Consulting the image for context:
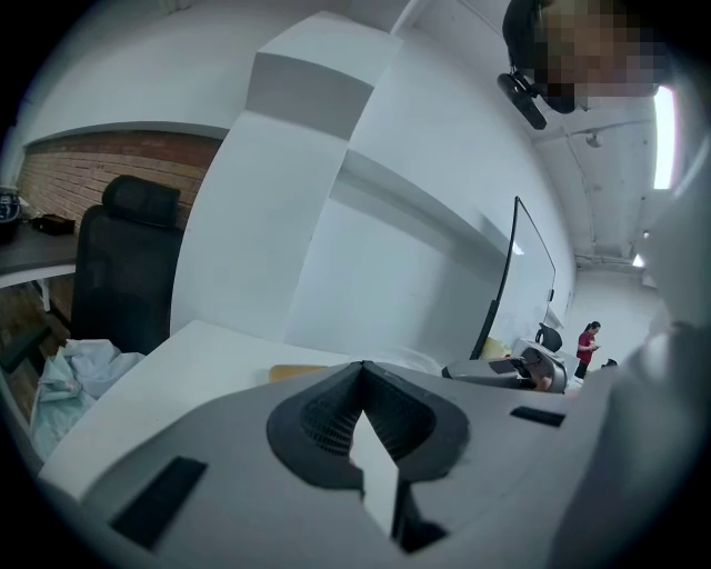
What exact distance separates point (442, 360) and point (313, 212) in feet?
3.849

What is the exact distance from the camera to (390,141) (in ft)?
1.762

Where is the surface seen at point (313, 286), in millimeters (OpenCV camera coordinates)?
(-188, 11, 695)

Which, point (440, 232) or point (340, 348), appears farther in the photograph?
point (440, 232)

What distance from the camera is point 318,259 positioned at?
68.4 cm

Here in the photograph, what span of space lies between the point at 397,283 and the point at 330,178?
0.554 metres

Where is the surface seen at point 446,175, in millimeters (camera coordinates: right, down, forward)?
(402, -498, 638)

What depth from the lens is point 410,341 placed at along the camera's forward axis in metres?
0.903

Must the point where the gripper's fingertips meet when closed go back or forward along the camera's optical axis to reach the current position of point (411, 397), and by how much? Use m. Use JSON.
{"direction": "back", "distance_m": 0.045}

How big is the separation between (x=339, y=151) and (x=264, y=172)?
24.7cm

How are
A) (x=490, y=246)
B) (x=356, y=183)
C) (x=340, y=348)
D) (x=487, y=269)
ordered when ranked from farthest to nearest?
1. (x=487, y=269)
2. (x=490, y=246)
3. (x=340, y=348)
4. (x=356, y=183)

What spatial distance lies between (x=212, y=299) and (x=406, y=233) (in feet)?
2.723

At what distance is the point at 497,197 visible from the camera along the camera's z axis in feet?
2.570

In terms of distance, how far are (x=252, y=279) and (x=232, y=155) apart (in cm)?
40.2

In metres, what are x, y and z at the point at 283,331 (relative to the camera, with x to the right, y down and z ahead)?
(-0.240, 0.156, 0.505)

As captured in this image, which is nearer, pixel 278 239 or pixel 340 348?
pixel 278 239

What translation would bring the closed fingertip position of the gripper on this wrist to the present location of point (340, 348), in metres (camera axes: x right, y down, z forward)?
(-0.094, 0.261, 0.667)

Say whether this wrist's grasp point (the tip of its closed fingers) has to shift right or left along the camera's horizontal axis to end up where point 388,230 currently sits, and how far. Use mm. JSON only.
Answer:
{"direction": "right", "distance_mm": 133}

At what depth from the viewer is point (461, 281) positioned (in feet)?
3.160

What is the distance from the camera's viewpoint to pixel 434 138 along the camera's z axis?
23.36 inches

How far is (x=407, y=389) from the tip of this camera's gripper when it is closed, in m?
0.042

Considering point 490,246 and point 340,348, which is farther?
point 490,246

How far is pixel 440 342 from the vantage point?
0.987 meters

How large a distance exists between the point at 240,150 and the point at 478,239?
1.173 meters

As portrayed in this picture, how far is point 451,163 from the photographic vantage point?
64.1cm

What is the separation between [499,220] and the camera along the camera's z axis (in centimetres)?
80.9

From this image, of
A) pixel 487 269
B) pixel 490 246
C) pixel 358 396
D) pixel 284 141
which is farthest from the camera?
pixel 487 269
